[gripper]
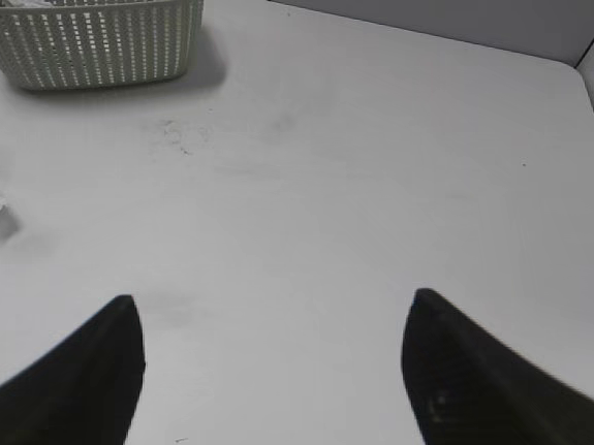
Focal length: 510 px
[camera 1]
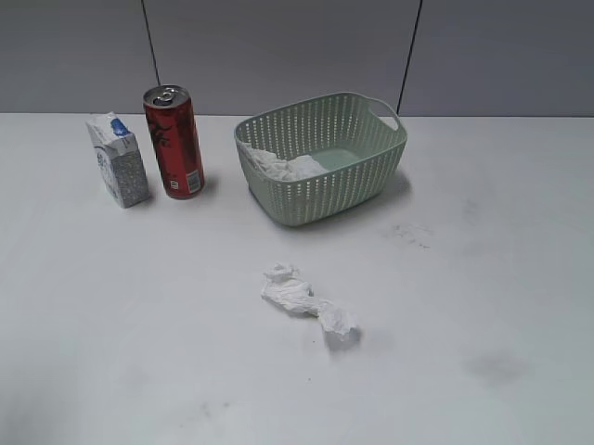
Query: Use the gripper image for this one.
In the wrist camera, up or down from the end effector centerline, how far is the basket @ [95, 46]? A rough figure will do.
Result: 33 mm up.
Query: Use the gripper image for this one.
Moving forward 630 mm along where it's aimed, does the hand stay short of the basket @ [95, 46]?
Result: No.
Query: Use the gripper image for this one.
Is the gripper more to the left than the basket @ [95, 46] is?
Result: No.
